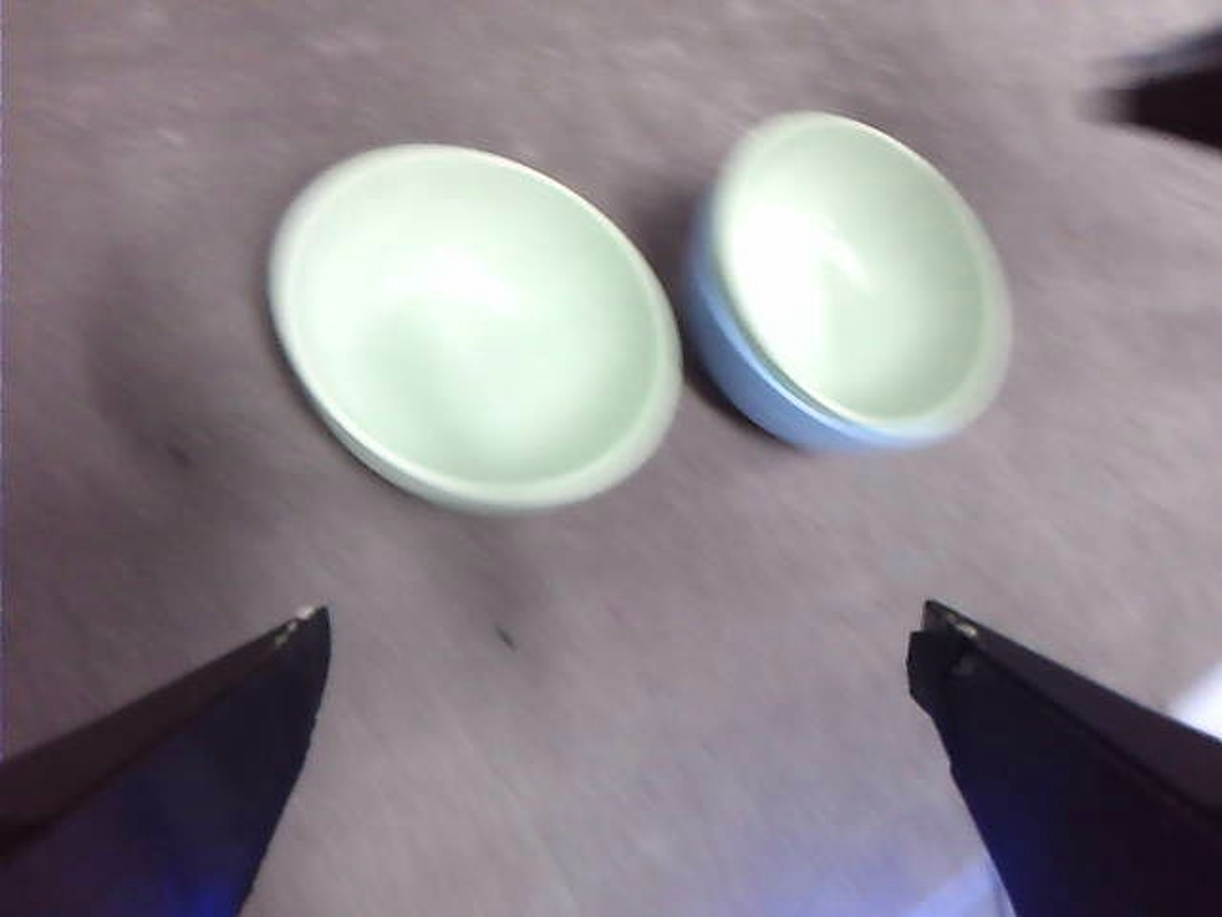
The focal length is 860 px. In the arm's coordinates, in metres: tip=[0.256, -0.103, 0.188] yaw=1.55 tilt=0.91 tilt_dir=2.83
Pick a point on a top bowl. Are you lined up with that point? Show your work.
Top bowl: pixel (860, 272)
Spot straight below the gripper: (438, 795)
Error right in the image: about 0.177 m
Error up in the image: about 0.243 m
Image right, in the arm's axes = (cos(yaw), sin(yaw)) = (cos(1.55), sin(1.55)) = (0.021, 1.000)
Image up, in the arm's axes = (-sin(yaw), cos(yaw)) = (-1.000, 0.021)
Move = error right * image right + error up * image up = 0.177 * (0.021, 1.000) + 0.243 * (-1.000, 0.021) = (-0.239, 0.182) m
New position = tip + move = (0.256, -0.103) + (-0.239, 0.182) = (0.017, 0.079) m
Distance to move = sqrt((-0.239)^2 + 0.182^2) = 0.300 m
Lined up (within 0.02 m)? 0.300 >= 0.02, so no
